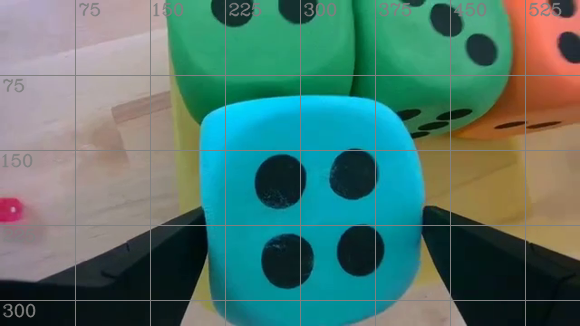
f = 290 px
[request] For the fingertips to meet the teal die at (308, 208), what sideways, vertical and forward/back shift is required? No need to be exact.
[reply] left by 0 cm, up by 1 cm and back by 1 cm
